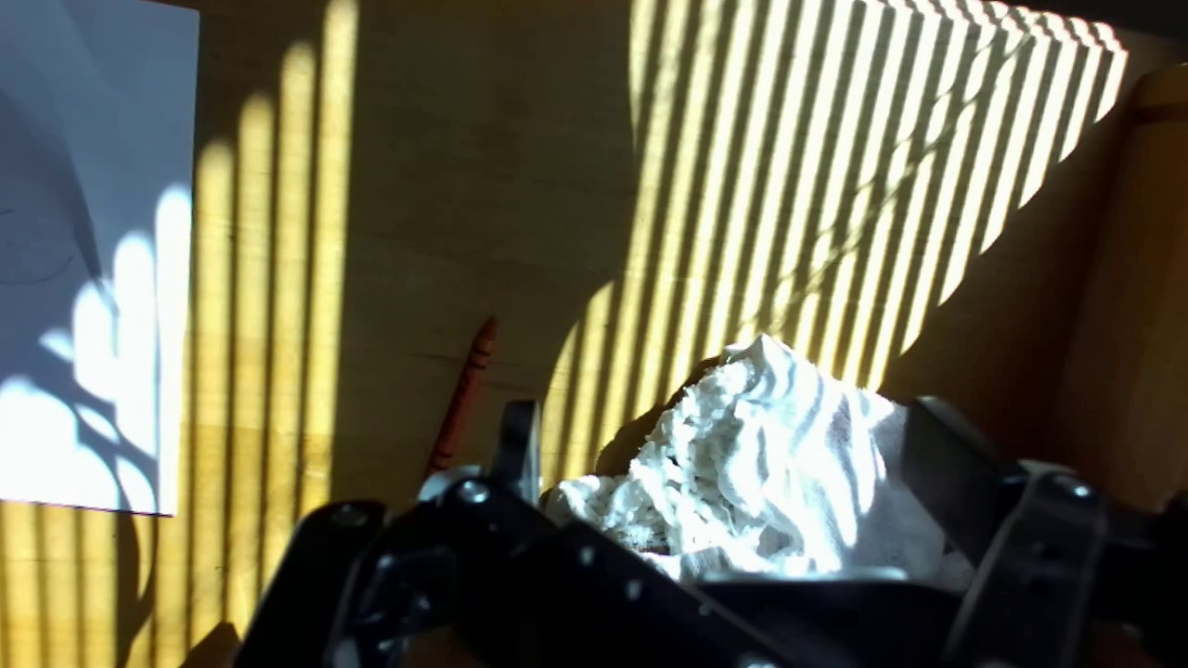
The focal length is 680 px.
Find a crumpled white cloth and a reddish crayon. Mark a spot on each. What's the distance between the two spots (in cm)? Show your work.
Crumpled white cloth: pixel (780, 455), depth ≈ 30.0 cm
Reddish crayon: pixel (461, 398), depth ≈ 31.5 cm
Gap across the image ≈ 14.5 cm
Depth gap = 31.5 - 30.0 = 1.5 cm
Distance = √(gap across the image² + depth gap²) = √(14.5² + 1.5²) = 14.6 cm
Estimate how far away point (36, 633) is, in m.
0.313
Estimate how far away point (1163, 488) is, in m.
0.312
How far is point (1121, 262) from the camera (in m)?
0.340
